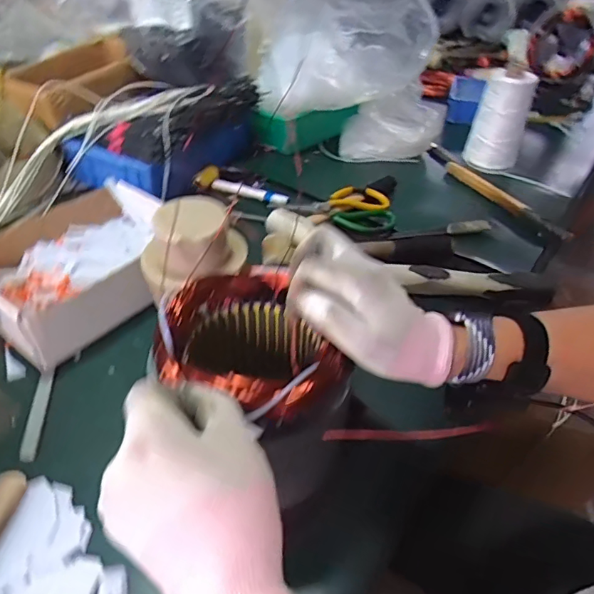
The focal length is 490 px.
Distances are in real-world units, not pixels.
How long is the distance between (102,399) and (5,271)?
0.217m

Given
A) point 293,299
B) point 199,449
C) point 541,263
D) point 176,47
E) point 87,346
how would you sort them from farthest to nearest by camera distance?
point 176,47 → point 541,263 → point 87,346 → point 293,299 → point 199,449

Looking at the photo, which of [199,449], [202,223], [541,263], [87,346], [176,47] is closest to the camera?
[199,449]

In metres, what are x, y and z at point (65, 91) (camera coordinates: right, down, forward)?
(-0.391, -0.348, 0.834)

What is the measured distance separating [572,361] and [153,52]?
826mm

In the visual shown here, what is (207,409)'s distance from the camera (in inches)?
10.88

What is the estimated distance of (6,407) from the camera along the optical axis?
518mm

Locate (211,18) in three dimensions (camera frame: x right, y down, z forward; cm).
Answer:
(-14.9, -48.9, 86.4)

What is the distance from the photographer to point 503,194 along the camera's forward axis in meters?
0.844

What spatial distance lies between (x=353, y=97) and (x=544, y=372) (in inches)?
26.17

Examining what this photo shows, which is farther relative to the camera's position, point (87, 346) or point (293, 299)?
point (87, 346)

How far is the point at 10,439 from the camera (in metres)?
0.490

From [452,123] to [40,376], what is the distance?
3.170ft

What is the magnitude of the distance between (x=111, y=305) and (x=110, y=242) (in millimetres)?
139

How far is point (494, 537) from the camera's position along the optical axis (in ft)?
1.678

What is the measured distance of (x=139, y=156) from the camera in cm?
77.8

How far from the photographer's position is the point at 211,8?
2.883ft

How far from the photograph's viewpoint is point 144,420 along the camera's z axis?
25.2 centimetres

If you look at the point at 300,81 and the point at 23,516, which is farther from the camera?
the point at 300,81

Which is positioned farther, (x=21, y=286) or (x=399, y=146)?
(x=399, y=146)

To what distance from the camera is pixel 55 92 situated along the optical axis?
829 mm

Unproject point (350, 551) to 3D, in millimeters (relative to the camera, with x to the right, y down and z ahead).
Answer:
(45, 217, 421)

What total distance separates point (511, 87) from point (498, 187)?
0.165 m
